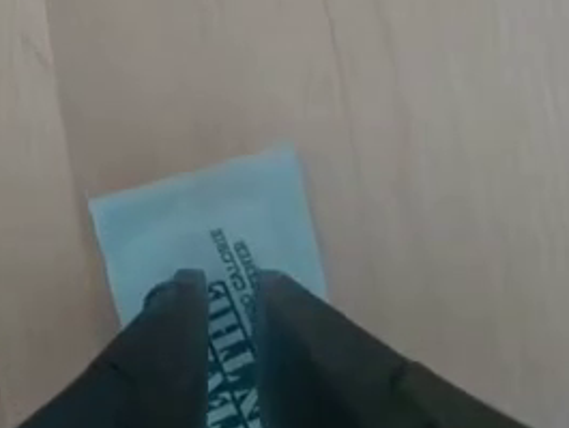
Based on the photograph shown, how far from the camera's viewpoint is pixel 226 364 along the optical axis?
11.6cm

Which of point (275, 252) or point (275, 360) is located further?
point (275, 252)

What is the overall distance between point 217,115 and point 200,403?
0.047 m

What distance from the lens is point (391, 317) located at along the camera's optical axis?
0.122 metres

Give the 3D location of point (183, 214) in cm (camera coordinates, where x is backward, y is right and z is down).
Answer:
(-11.5, -1.7, 0.0)

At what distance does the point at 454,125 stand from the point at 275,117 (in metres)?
0.030

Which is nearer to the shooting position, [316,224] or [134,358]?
[134,358]

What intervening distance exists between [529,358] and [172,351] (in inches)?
2.91

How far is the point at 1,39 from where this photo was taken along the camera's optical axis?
0.109m

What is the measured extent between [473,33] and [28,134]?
77 millimetres

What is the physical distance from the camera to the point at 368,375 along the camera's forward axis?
7.4 centimetres

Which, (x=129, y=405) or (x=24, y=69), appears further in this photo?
(x=24, y=69)

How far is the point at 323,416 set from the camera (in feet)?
0.243

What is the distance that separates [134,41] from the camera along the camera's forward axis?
11.3cm

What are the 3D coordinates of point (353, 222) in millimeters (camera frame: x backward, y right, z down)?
(-121, 11, 1)

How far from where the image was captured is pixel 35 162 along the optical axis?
4.33 inches

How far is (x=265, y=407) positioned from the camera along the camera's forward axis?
9.6 centimetres
